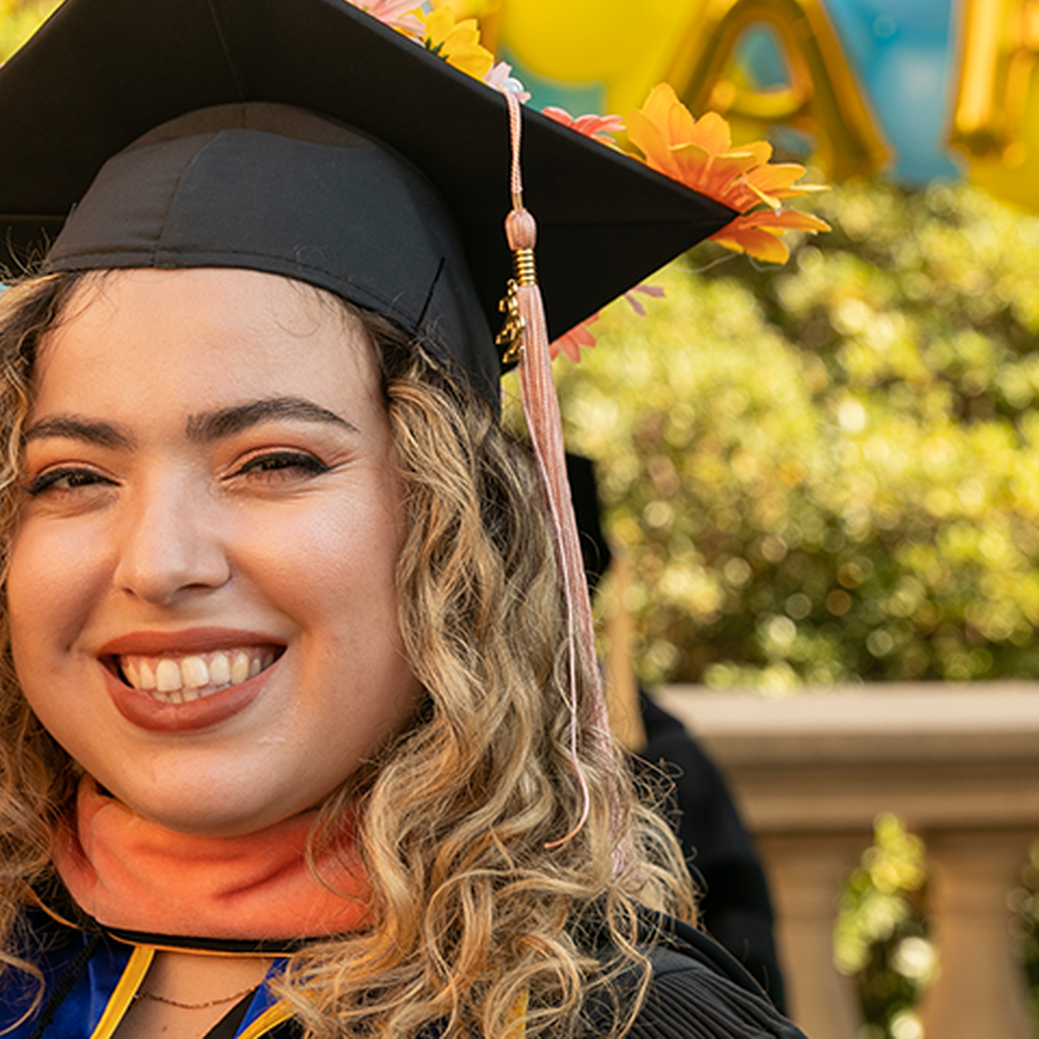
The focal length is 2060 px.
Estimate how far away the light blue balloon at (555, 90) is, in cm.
305.3
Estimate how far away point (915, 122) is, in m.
2.994
